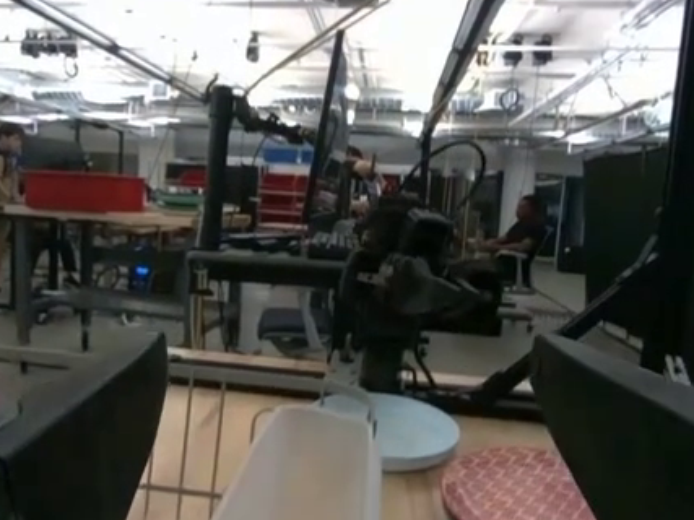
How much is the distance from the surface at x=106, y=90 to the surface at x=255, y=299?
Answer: Looks like 10.5 feet.
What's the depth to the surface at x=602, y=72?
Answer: The surface at x=602, y=72 sits about 16.5 feet away.
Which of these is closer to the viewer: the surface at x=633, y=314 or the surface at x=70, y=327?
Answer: The surface at x=633, y=314, I think.
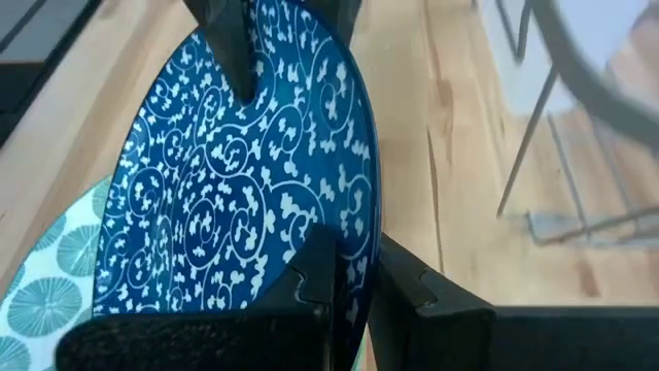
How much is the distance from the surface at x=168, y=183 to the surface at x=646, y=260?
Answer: Looks like 0.9 feet.
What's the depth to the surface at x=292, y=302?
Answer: The surface at x=292, y=302 sits about 0.2 feet away.
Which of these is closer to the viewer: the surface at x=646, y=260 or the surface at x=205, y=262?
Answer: The surface at x=205, y=262, I think.
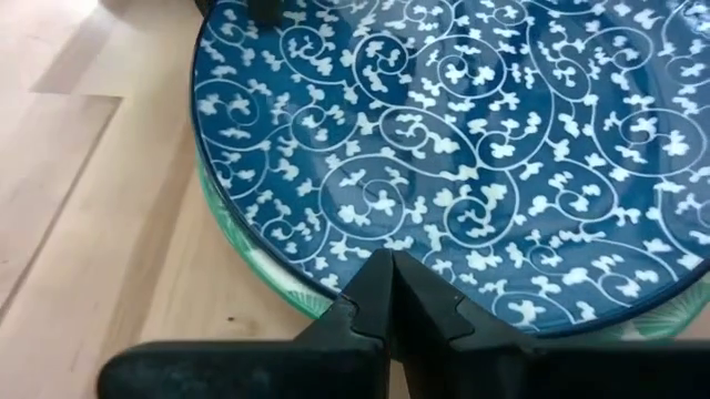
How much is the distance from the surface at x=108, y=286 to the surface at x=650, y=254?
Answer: Looks like 0.5 feet.
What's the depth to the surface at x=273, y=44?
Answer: The surface at x=273, y=44 sits about 0.5 feet away.
